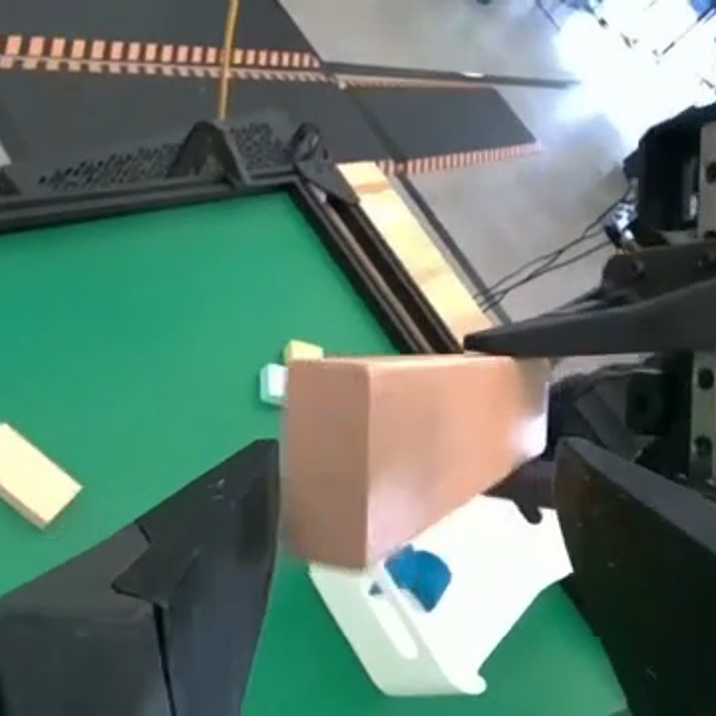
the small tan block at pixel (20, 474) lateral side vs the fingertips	left
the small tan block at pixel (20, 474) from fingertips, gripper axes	20.3 cm left, then 12.8 cm down, then 22.6 cm forward
